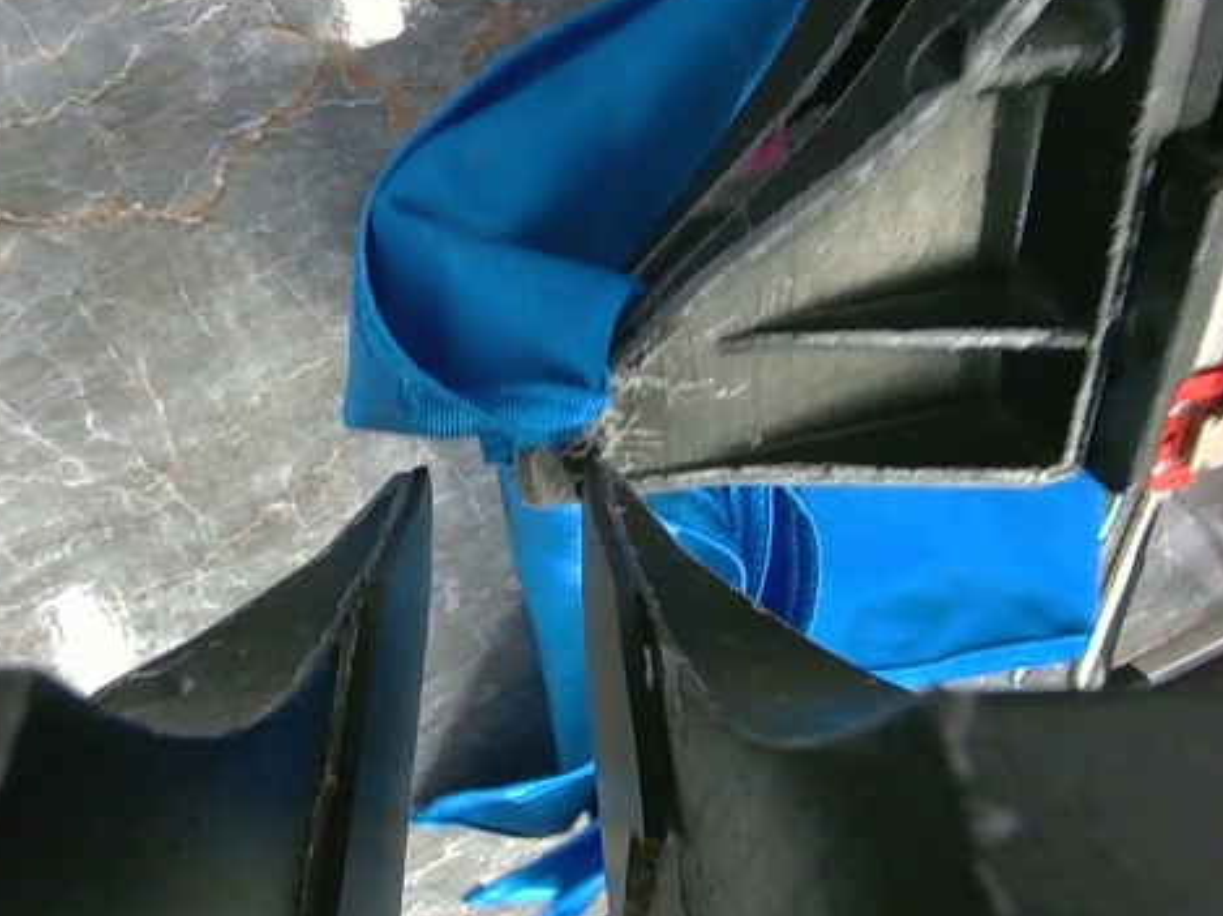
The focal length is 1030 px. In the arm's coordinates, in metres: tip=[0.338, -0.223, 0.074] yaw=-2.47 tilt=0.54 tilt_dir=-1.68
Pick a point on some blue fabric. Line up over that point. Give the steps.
Blue fabric: at (509, 215)
Spot straight below the gripper: (379, 311)
Offset right in the image ~ 0.011 m
Offset up in the image ~ 0.032 m
Image right, in the arm's axes = (cos(yaw), sin(yaw)) = (cos(-2.47), sin(-2.47)) = (-0.783, -0.622)
Image up, in the arm's axes = (-sin(yaw), cos(yaw)) = (0.622, -0.783)
Move = offset right * image right + offset up * image up = 0.011 * (-0.783, -0.622) + 0.032 * (0.622, -0.783) = (0.011, -0.032) m
Target = tip + move = (0.338, -0.223) + (0.011, -0.032) = (0.349, -0.255) m
Distance to move = sqrt(0.011**2 + (-0.032)**2) = 0.034 m
Lined up before moving (within 0.02 m)? 0.034 >= 0.02, so no
